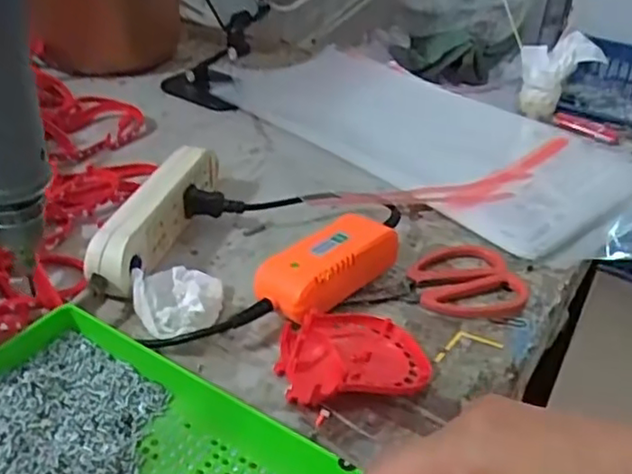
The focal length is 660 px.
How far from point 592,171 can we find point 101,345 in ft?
1.668

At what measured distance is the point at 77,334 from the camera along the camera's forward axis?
1.430ft

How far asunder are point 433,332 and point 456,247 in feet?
0.374

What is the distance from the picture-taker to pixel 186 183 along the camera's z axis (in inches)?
22.44

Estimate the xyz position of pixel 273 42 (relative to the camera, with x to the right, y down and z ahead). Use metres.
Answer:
(-0.067, -0.307, 1.038)

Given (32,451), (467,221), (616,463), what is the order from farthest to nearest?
1. (467,221)
2. (32,451)
3. (616,463)

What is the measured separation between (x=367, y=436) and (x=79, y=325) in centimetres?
20.0

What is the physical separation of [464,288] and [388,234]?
2.91 inches

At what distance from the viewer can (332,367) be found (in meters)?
0.434

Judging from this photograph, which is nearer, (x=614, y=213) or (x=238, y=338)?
(x=238, y=338)

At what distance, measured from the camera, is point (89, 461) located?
360 mm

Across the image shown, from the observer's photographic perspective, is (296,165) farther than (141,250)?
Yes

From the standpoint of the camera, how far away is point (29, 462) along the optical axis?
1.160ft

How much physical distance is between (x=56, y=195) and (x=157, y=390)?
263mm

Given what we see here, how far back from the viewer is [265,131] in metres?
0.745

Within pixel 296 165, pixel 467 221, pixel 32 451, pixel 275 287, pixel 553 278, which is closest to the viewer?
pixel 32 451

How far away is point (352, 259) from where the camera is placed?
0.490m

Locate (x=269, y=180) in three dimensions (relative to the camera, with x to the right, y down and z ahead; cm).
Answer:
(-4.7, -5.6, 65.6)

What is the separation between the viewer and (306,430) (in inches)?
15.97

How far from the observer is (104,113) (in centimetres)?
76.8

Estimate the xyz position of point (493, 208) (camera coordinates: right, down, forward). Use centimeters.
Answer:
(16.4, -2.6, 60.6)

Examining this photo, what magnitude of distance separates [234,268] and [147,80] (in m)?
0.416

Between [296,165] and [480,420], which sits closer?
[480,420]
